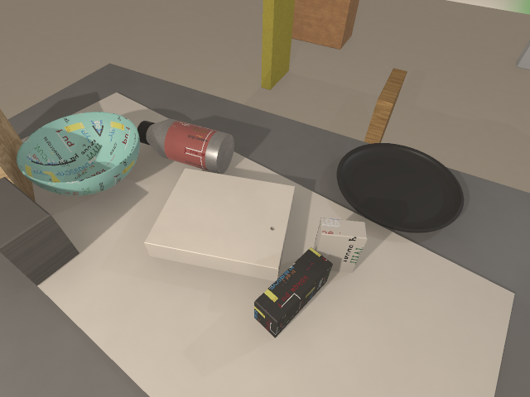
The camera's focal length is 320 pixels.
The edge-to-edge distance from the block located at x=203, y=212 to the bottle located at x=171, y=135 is 0.8 cm.
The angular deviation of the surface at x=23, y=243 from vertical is 0 degrees.
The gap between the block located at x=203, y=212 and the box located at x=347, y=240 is 3.0 cm.
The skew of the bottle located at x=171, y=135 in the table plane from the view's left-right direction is 21 degrees.
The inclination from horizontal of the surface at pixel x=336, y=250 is 90 degrees.
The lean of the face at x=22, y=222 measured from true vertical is 90 degrees.
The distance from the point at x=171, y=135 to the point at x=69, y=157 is 13.7 cm.
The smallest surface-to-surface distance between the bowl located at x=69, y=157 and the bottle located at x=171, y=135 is 0.7 cm.
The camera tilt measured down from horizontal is 48 degrees.
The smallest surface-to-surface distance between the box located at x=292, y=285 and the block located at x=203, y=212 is 0.9 cm.
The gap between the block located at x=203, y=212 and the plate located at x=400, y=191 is 5.7 cm.
